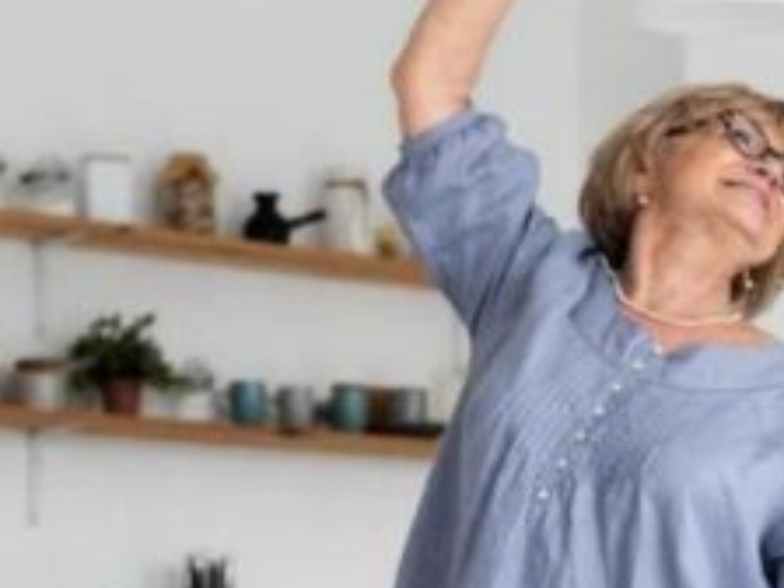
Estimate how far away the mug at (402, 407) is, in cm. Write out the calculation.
Edge pixels: (368, 409), (428, 409)
True size ≈ 13.8 cm
Apparent size = 428 − 368 = 60 px
Focal length ≈ 3190 px
Distance from the camera = focal length × true size / apparent size = 3190 × 13.8 / 60 = 733.7 cm
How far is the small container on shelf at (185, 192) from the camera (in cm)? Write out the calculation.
Edge pixels: (185, 151), (185, 232)
True size ≈ 17.6 cm
Apparent size = 232 − 151 = 81 px
Distance from the camera = focal length × true size / apparent size = 3190 × 17.6 / 81 = 693.1 cm
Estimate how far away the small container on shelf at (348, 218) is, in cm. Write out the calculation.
Edge pixels: (345, 172), (349, 253)
True size ≈ 18.3 cm
Apparent size = √((349 − 345)² + (253 − 172)²) = 81 px
Distance from the camera = focal length × true size / apparent size = 3190 × 18.3 / 81 = 720.7 cm
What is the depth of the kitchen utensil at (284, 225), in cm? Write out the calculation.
Edge pixels: (245, 219), (326, 218)
True size ≈ 18.0 cm
Apparent size = √((326 − 245)² + (219 − 218)²) = 81 px
Distance from the camera = focal length × true size / apparent size = 3190 × 18.0 / 81 = 708.9 cm
